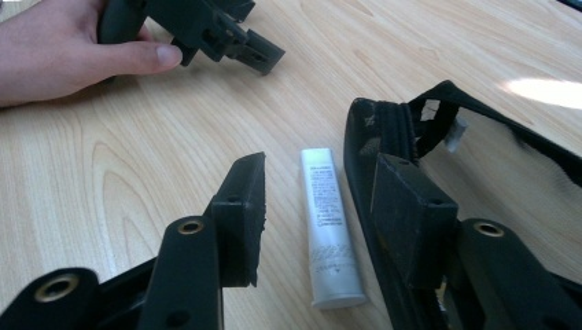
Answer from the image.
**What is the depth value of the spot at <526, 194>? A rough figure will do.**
19 cm

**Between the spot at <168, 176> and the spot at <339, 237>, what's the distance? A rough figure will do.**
12 cm

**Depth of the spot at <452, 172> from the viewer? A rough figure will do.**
20 cm

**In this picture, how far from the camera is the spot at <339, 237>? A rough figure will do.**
15 cm

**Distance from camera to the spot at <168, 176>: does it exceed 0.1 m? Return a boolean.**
True

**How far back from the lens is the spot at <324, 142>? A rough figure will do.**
21 cm

